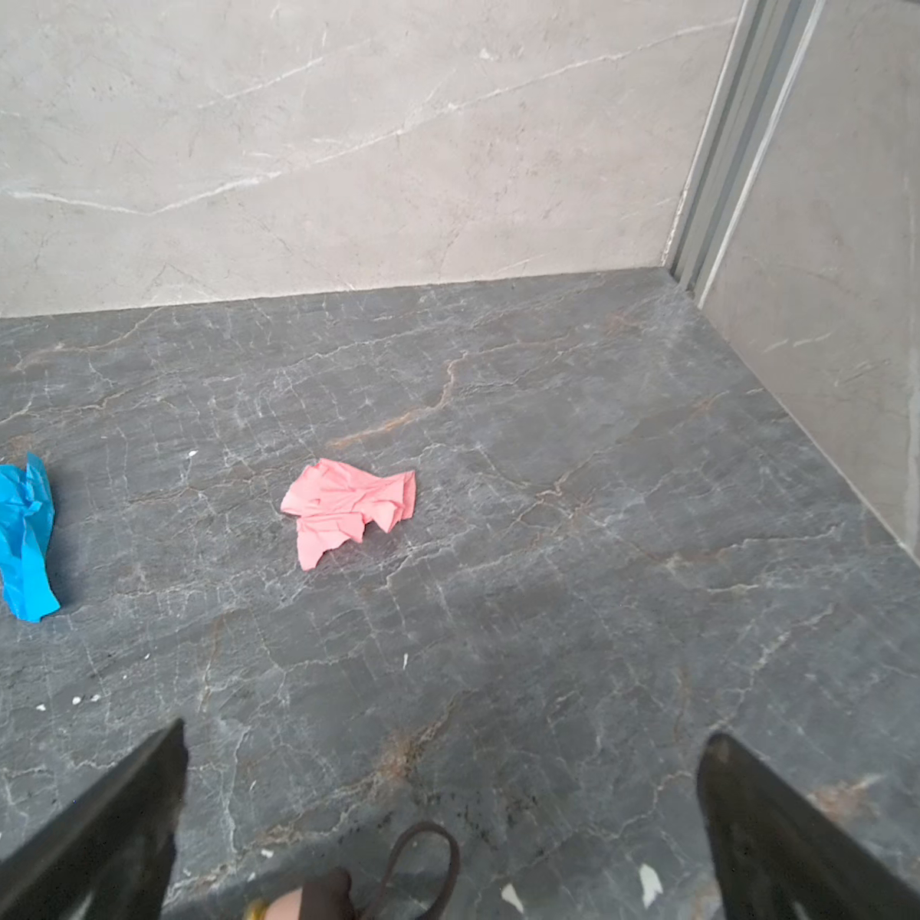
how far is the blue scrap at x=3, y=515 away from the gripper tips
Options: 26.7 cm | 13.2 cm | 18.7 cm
26.7 cm
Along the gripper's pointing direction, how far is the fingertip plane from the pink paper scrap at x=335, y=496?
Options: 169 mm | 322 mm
169 mm
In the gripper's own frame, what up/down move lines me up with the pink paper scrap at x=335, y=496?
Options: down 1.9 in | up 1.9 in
down 1.9 in
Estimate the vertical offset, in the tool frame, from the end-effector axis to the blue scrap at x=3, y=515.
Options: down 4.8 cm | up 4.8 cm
down 4.8 cm
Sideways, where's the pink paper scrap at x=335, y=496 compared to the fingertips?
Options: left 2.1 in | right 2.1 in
left 2.1 in
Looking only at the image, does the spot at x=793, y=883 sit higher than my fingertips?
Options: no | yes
no
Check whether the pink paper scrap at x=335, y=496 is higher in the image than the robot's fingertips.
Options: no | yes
yes
